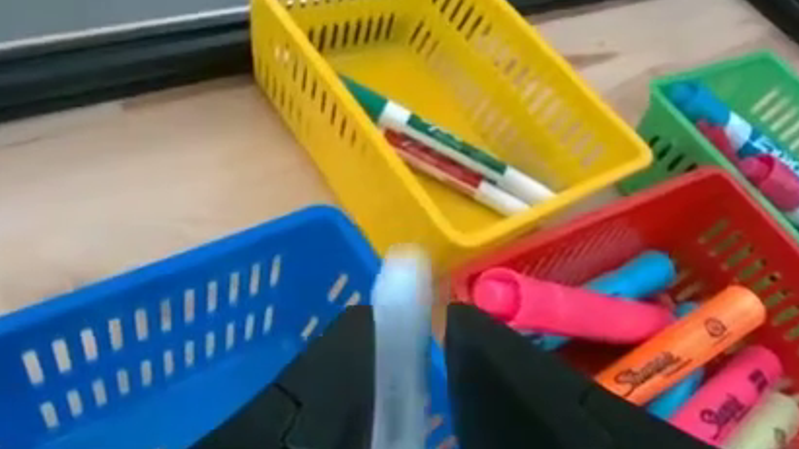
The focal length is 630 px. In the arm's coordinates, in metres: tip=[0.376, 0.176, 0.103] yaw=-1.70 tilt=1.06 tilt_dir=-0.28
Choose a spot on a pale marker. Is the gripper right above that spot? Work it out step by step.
Pale marker: pixel (401, 290)
Going straight down, the gripper lands at: (416, 335)
Offset right in the image: about -0.006 m
Offset up in the image: about 0.001 m
Image right, in the arm's axes = (cos(yaw), sin(yaw)) = (cos(-1.70), sin(-1.70)) = (-0.129, -0.992)
Image up, in the arm's axes = (-sin(yaw), cos(yaw)) = (0.992, -0.129)
Move = offset right * image right + offset up * image up = -0.006 * (-0.129, -0.992) + 0.001 * (0.992, -0.129) = (0.002, 0.006) m
New position = tip + move = (0.376, 0.176) + (0.002, 0.006) = (0.378, 0.182) m
Distance to move = sqrt(0.002^2 + 0.006^2) = 0.006 m
Lined up (within 0.02 m)? 0.006 < 0.02, so yes
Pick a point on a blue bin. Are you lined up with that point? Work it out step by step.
Blue bin: pixel (152, 354)
Going straight down, the gripper lands at: (416, 335)
Offset right in the image: about -0.051 m
Offset up in the image: about 0.033 m (measured in the arm's xy plane; from this camera angle, the point appears below the landing spot)
Image right, in the arm's axes = (cos(yaw), sin(yaw)) = (cos(-1.70), sin(-1.70)) = (-0.129, -0.992)
Image up, in the arm's axes = (-sin(yaw), cos(yaw)) = (0.992, -0.129)
Move = offset right * image right + offset up * image up = -0.051 * (-0.129, -0.992) + 0.033 * (0.992, -0.129) = (0.039, 0.046) m
New position = tip + move = (0.376, 0.176) + (0.039, 0.046) = (0.415, 0.222) m
Distance to move = sqrt(0.039^2 + 0.046^2) = 0.060 m
Lined up (within 0.02 m)? 0.060 >= 0.02, so no
